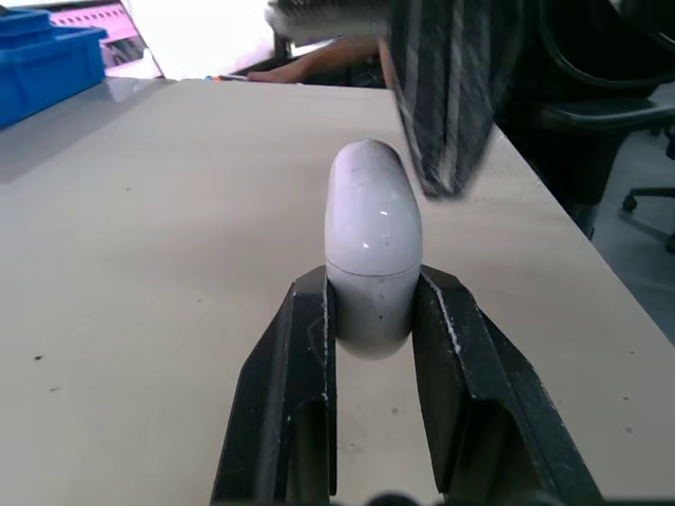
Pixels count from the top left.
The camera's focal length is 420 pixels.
### How big is the white earbud case along its longest side?
4.8 centimetres

### How wide must the gripper open to fit around the white earbud case?
1.9 centimetres

